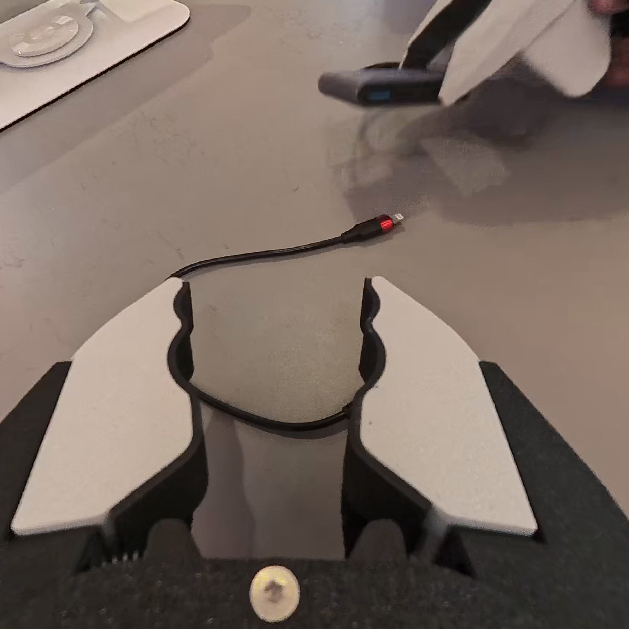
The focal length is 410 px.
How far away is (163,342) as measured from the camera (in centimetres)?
9.3

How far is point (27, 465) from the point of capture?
2.52 inches

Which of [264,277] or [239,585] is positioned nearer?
[239,585]

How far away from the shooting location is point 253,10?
0.351 meters

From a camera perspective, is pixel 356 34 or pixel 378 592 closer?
pixel 378 592

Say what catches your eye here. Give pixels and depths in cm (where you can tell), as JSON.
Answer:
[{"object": "red-banded connector", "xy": [373, 227], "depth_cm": 21.1}, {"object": "white stand", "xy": [48, 56], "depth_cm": 32.2}, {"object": "usb cable", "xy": [268, 256]}, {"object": "grey table", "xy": [58, 219], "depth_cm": 23.7}, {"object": "hub", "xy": [373, 86], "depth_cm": 17.9}]

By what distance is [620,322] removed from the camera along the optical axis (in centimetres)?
18.6

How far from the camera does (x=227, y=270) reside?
0.211 metres

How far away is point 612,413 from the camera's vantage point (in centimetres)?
16.7

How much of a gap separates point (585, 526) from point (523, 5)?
0.183 meters

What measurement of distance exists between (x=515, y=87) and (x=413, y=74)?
119 mm

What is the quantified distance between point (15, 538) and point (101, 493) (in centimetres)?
1.2

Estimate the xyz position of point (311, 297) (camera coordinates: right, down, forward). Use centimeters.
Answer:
(-0.4, -0.9, 20.0)

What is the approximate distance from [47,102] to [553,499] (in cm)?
39.0

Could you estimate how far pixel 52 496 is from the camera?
60mm

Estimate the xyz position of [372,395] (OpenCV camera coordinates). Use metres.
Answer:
(0.011, 0.016, 0.083)

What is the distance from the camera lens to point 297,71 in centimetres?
29.8

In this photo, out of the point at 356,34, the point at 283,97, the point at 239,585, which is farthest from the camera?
the point at 356,34
